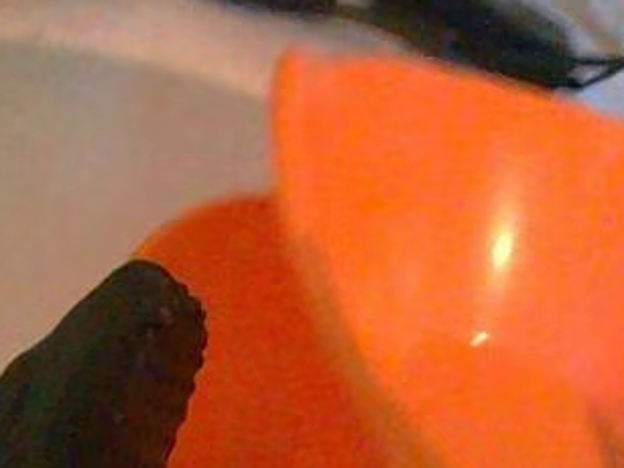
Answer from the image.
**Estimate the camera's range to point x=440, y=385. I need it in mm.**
About 205 millimeters from the camera.

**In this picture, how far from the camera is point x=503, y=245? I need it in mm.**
Roughly 222 millimeters.

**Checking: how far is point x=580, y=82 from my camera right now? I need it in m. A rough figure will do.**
Maybe 0.45 meters.

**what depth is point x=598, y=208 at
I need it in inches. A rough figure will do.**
9 inches.

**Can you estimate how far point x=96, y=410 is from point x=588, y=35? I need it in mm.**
437 millimeters or so.

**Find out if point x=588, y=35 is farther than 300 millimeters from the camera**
yes

